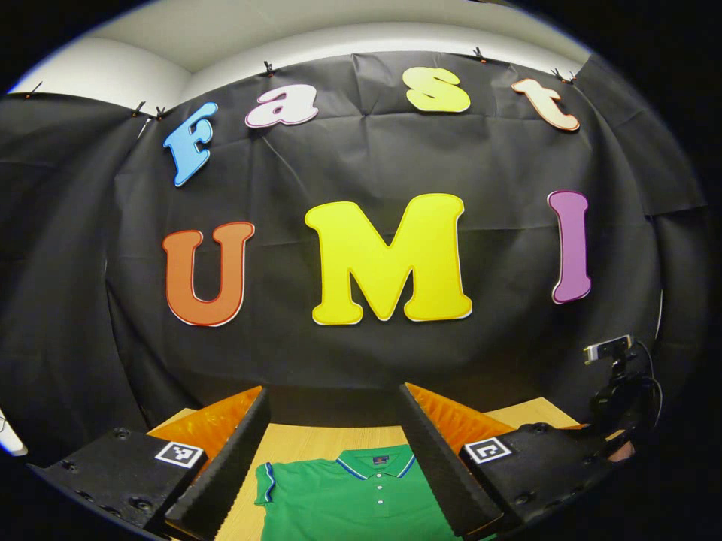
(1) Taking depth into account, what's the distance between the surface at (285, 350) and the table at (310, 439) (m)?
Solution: 0.28 m
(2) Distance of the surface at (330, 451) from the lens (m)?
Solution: 0.40 m
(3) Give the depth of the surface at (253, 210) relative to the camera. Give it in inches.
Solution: 19 in
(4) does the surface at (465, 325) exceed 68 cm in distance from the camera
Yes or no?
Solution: no
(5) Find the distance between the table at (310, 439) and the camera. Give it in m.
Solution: 0.44 m
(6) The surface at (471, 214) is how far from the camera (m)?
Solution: 0.47 m
